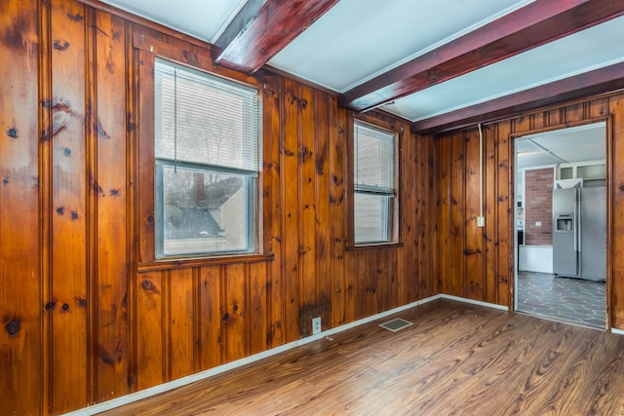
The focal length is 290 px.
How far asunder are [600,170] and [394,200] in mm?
5778

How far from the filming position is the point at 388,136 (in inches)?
150

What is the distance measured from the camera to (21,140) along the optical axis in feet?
5.36

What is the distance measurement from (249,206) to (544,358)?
288 centimetres

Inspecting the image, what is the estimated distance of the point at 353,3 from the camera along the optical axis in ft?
5.97

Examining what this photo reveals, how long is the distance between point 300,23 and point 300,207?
152cm

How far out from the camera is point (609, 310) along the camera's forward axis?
3029 millimetres

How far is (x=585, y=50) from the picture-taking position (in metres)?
2.34

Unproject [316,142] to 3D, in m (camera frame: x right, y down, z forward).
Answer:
(0.04, -0.66, 2.95)

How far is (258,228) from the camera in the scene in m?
2.55

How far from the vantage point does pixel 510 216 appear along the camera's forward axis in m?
3.78

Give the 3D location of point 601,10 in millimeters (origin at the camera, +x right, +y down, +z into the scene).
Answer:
(1645, -1126, 1653)

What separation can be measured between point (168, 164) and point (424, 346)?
9.02 ft

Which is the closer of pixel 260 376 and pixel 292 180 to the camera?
pixel 260 376

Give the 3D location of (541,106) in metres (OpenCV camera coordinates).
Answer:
(2.50, -1.10, 3.16)

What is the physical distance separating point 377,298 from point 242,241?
1.92m

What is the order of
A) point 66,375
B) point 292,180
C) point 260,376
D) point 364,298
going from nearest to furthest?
point 66,375, point 260,376, point 292,180, point 364,298

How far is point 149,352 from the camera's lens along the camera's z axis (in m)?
2.00

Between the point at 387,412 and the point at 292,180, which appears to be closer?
the point at 387,412

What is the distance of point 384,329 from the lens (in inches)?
125

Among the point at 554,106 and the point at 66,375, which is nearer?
the point at 66,375

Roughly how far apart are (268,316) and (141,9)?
8.08ft

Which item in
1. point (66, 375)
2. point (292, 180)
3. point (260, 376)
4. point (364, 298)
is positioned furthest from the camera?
point (364, 298)
